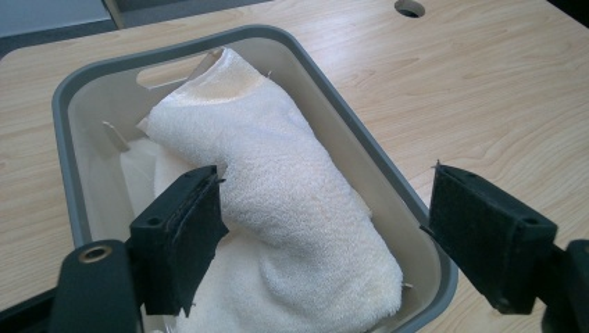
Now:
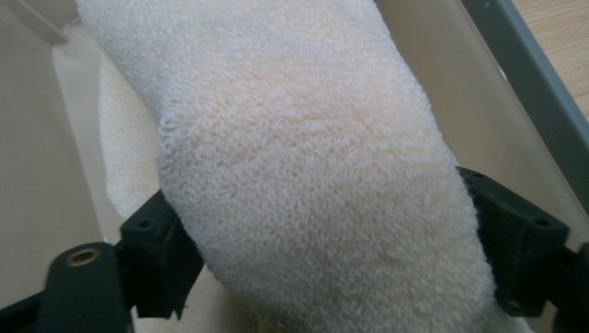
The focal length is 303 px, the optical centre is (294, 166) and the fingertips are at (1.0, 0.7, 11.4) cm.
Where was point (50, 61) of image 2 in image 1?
[118, 161]
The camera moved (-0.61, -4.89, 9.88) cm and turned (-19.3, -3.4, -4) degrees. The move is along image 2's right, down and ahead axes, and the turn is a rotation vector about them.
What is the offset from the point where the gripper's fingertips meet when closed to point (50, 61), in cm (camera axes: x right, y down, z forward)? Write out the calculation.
Match in image 1: (118, 161)
Lens distortion: small
With the camera's turn undone = (118, 161) rotated by (19.3, 3.4, 4) degrees = (134, 44)
Disparity in x = 134 - 50 = 84 px
Pixels from centre = 134 - 294 = -160 px
Depth = (focal length × move right - pixels from centre × move ahead) / disparity = (303 × (-0.61) - (-160) × 9.88) / 84 = (-184.83 - (-1580.8)) / 84 = 1395.97 / 84 = 16.6 cm
Right of the camera ≈ -13.5 cm
Down from the camera ≈ -5.9 cm
Offset = (right, down, depth) - fingertips = (-13.5, -5.9, 16.6) - (1.0, 0.7, 11.4) = (-14.5, -6.6, 5.2) cm
Would closing now pinch that exact spot? no
